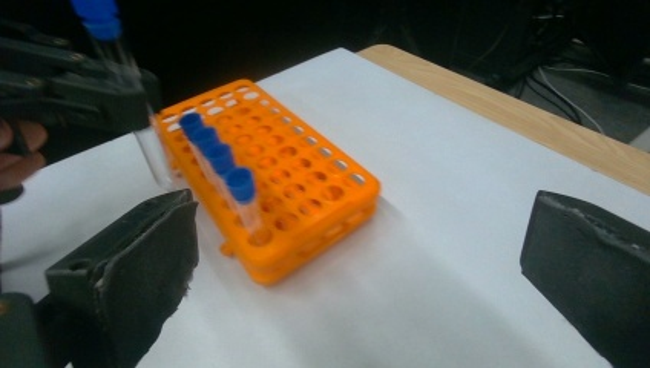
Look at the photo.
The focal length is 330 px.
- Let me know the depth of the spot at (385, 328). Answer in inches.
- 9.4 in.
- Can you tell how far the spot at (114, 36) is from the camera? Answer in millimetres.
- 152 mm.
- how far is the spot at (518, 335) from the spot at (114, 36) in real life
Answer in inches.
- 11.8 in.
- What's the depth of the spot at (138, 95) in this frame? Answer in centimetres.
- 16.5 cm.
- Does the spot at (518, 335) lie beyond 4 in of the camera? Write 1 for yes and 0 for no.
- 1
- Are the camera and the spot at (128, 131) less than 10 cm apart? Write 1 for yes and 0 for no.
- 0
